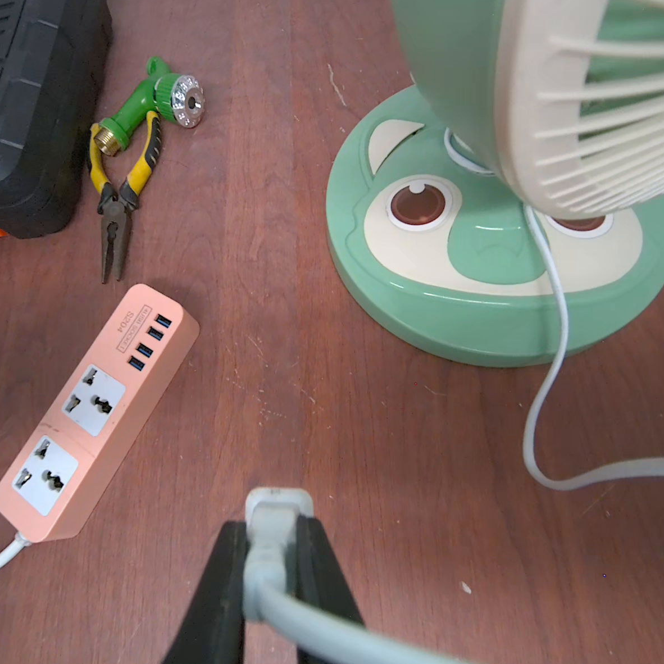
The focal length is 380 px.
Input: What's the grasp width for the peach power strip seen at (x=57, y=478)?
Options: 2.3 in | 1.4 in
Output: 2.3 in
Input: Which is nearest the camera out of the peach power strip seen at (x=57, y=478) and the green hose nozzle seen at (x=169, y=92)?
Options: the green hose nozzle | the peach power strip
Output: the peach power strip
Input: The small white plug seen at (x=274, y=506) is how far from the camera?
Options: 3.7 in | 1.1 in | 2.1 in | 6.7 in
Output: 3.7 in
Input: If you measured straight from the green hose nozzle seen at (x=169, y=92) to the peach power strip seen at (x=57, y=478) with a ruler, what would you get?
Options: 4.0 in | 6.9 in | 12.1 in
Output: 12.1 in
